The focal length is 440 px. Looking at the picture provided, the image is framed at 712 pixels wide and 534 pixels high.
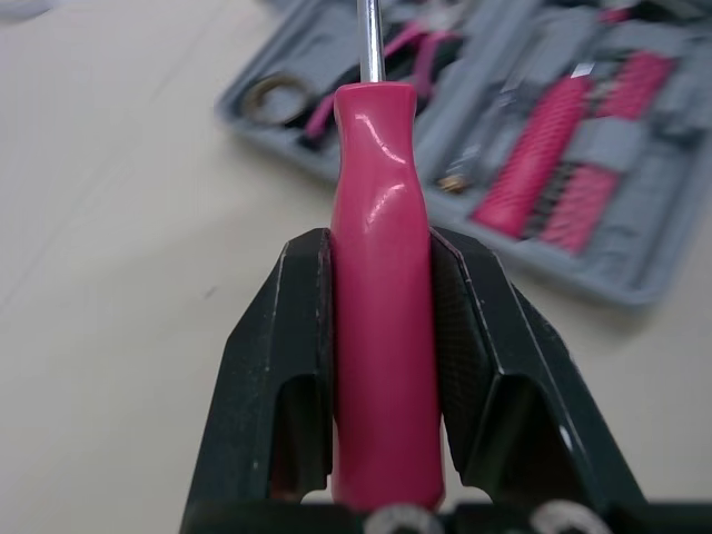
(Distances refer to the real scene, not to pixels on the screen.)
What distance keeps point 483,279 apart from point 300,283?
2.9 cm

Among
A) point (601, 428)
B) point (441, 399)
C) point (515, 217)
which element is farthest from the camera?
point (515, 217)

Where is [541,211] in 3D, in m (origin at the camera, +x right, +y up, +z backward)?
(0.092, 0.027, -0.217)

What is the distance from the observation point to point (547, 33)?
27.4 cm

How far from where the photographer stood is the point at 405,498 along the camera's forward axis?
7.0cm

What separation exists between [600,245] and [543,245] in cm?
2.5

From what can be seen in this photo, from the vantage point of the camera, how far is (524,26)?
0.28m

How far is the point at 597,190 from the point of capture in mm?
215

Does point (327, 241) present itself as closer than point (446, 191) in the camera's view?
Yes

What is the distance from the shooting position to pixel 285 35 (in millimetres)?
295

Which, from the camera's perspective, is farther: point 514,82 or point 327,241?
point 514,82

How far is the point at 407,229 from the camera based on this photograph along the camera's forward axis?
85mm

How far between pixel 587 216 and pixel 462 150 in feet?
0.25

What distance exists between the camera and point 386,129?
0.10 metres

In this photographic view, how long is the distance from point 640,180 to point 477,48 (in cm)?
13.2

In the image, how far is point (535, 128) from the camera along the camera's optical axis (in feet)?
0.78

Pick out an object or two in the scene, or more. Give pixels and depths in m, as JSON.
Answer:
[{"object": "screwdriver", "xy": [378, 289], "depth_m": 0.079}]

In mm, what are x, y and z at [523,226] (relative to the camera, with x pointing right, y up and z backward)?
(82, 20, -214)
